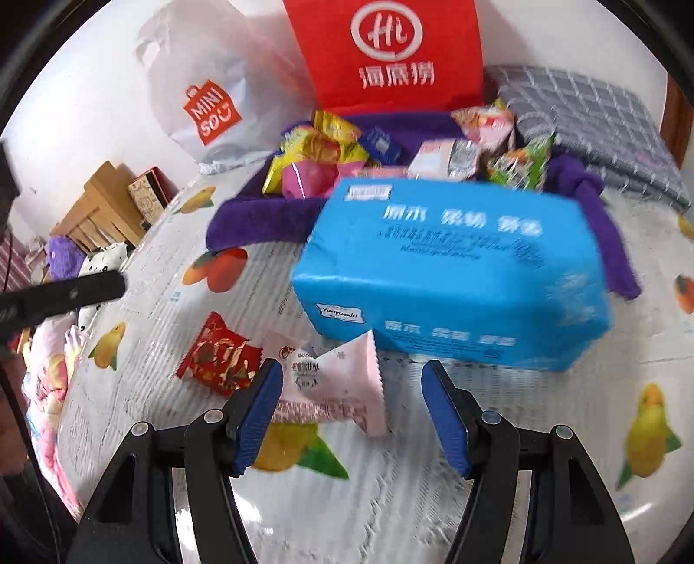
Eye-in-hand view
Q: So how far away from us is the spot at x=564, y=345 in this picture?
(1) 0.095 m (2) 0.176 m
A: 1
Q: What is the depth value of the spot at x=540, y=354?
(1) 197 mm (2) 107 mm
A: 2
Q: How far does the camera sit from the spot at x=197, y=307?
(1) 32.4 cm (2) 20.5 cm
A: 2
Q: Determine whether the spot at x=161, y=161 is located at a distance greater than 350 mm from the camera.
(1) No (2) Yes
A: 2
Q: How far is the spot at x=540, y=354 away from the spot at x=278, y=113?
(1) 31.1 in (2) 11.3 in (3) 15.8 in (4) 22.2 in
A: 3
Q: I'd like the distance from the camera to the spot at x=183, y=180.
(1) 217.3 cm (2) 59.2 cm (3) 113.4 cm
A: 2
